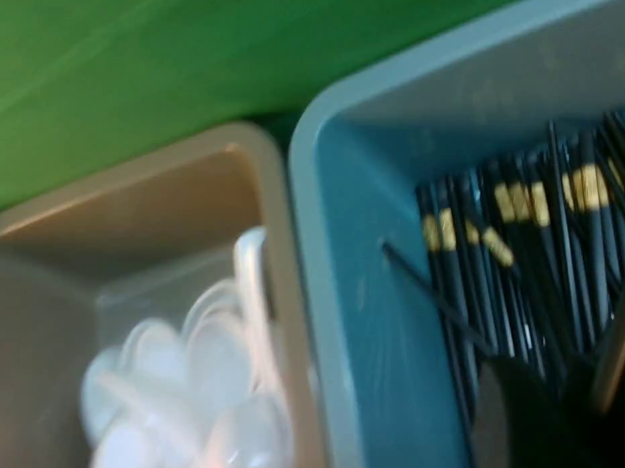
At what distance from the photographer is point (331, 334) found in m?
0.289

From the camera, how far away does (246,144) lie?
0.347 m

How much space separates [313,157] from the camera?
31.0 centimetres

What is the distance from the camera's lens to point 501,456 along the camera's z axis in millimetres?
83

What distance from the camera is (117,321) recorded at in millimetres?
523

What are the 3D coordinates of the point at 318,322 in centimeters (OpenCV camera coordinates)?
(0.3, 4.3, 29.3)

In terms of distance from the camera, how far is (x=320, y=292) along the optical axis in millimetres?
296

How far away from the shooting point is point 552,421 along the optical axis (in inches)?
3.41

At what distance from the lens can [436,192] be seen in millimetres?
409

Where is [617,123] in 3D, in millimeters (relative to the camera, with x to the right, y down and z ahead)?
(178, -64, 355)

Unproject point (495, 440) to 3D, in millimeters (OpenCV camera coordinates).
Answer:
(27, 30, 88)

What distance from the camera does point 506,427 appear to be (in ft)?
0.283
